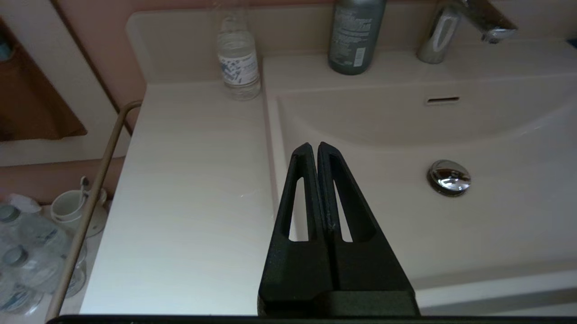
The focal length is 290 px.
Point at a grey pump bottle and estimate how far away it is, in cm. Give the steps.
Pixel: (357, 15)
Edge pixels: (331, 32), (377, 38)
Span in the image = √((377 - 331)² + (38 - 32)²) = 46 px
True span ≈ 7.2 cm
Distance = focal length · true span / span in the image = 290 · 7.2 / 46 = 45.4 cm
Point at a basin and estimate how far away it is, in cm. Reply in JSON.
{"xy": [478, 110], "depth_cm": 54.5}
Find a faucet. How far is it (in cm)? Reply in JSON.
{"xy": [492, 23], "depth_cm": 37.9}
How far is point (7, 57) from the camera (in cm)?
44.8
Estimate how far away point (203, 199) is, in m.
0.398
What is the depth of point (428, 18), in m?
0.518
